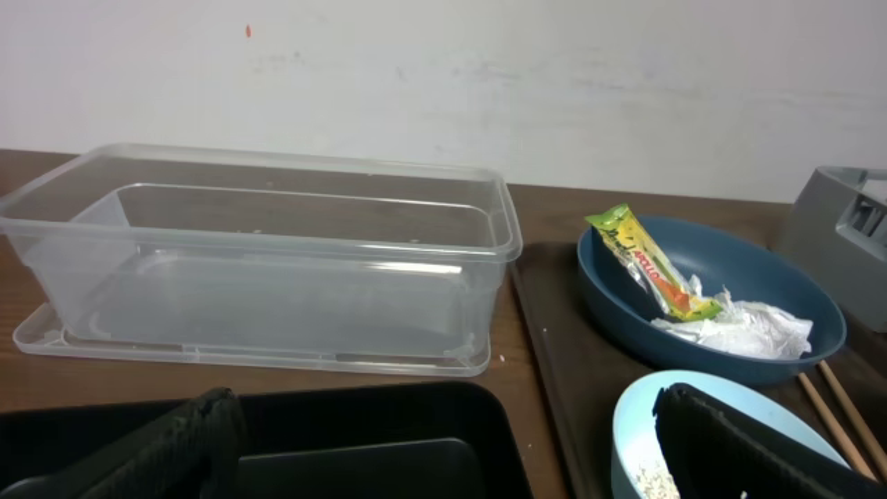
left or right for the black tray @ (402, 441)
Left, no doubt.
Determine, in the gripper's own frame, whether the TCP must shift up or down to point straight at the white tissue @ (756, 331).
It's down.
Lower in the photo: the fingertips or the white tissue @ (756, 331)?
The fingertips are lower in the photo.
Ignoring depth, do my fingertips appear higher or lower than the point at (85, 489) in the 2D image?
The fingertips are higher in the 2D image.
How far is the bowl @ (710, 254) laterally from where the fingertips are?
Should be 25.2 centimeters right.
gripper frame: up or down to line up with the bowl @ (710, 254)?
The gripper should go down.
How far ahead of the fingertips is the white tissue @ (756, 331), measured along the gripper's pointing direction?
Roughly 20.5 centimeters.
